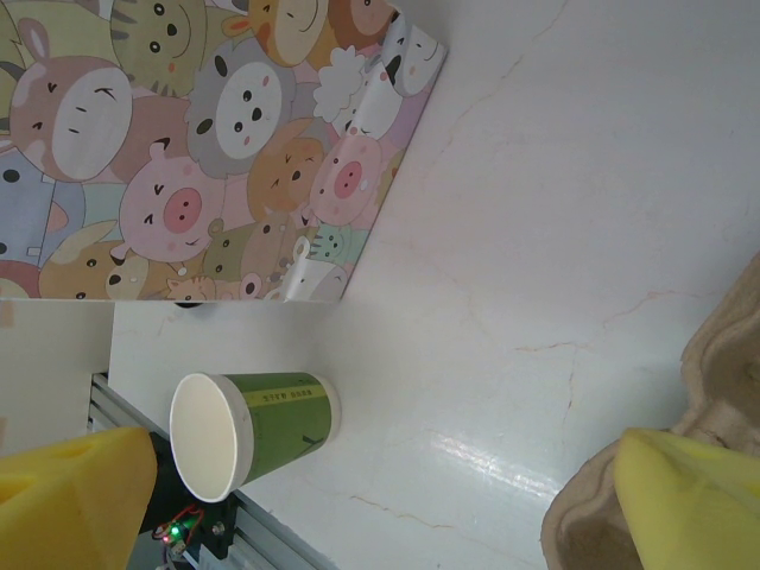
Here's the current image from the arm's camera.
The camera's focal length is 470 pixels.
<question>After mirroring the image left-to-right, would the lidless green cup sit to the right or left of the brown pulp cup carrier?</question>
<answer>Right.</answer>
<question>If a robot asked for the rightmost of the brown pulp cup carrier and the lidless green cup picked the brown pulp cup carrier, did it make a mistake?</question>
<answer>No.</answer>
<question>To move the cartoon-printed paper gift bag near 198,151 off the picture by the shortest route, should it be slid left or right?</question>
<answer>Left.</answer>
